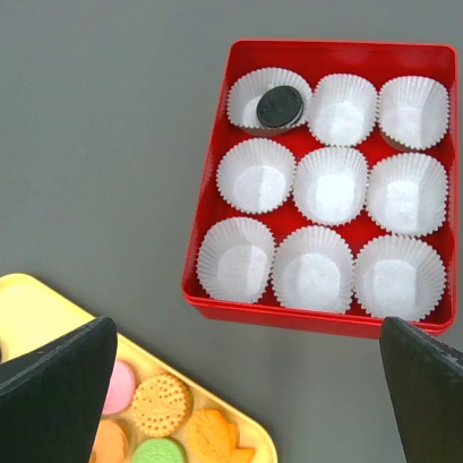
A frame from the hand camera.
Question: If x were measured leftward from the right edge, which of the orange cookie at (161, 403) and the image centre would have the higher x, the object or the centre?
Answer: the object

Question: After mirroring the image left-to-right, on which side of the gripper, left or right, would the orange cookie at (161, 403) sit?
Answer: right

